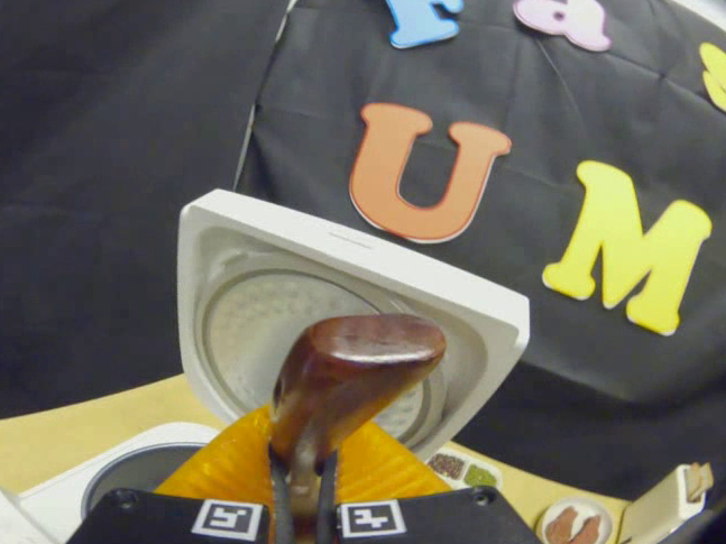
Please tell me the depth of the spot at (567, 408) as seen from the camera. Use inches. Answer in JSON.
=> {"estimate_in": 24.2}
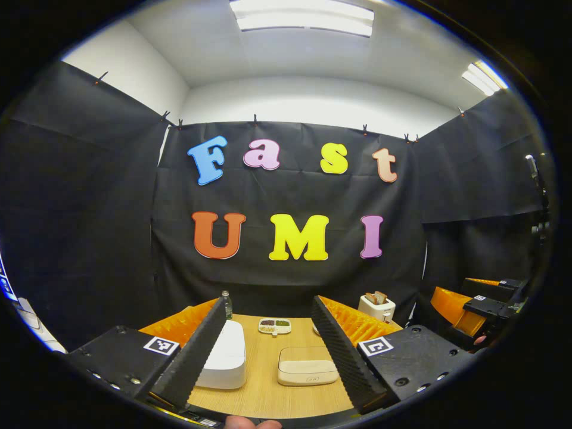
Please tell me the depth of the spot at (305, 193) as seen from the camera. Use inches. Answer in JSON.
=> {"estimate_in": 43.4}
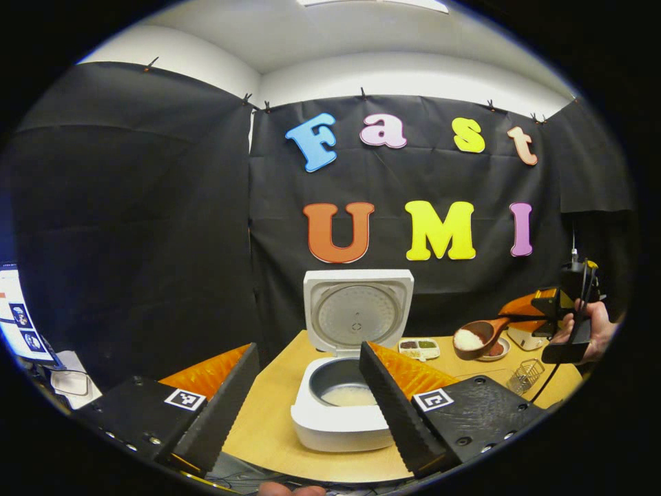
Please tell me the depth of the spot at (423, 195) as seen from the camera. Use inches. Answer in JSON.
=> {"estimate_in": 36.0}
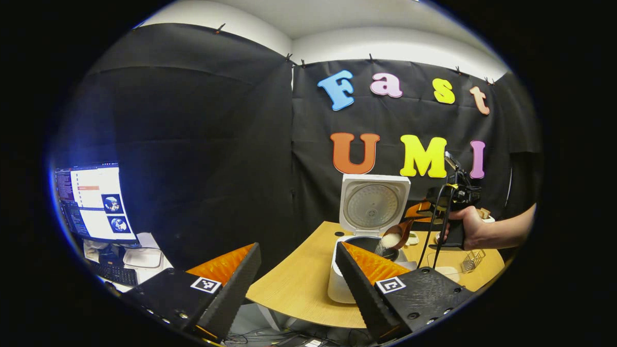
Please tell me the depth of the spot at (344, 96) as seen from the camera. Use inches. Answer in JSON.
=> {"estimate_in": 40.3}
